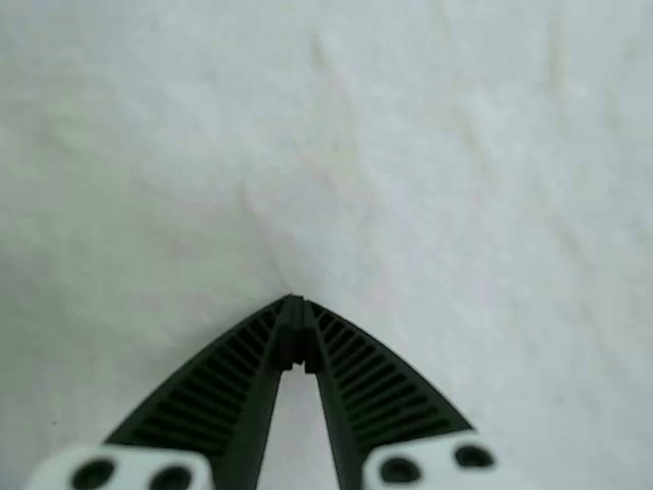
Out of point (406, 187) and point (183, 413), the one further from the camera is point (406, 187).
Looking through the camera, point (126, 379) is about thirteen centimetres away.
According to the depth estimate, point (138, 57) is twelve centimetres from the camera.
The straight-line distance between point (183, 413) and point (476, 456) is five centimetres.
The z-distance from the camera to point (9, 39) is eleven centimetres.
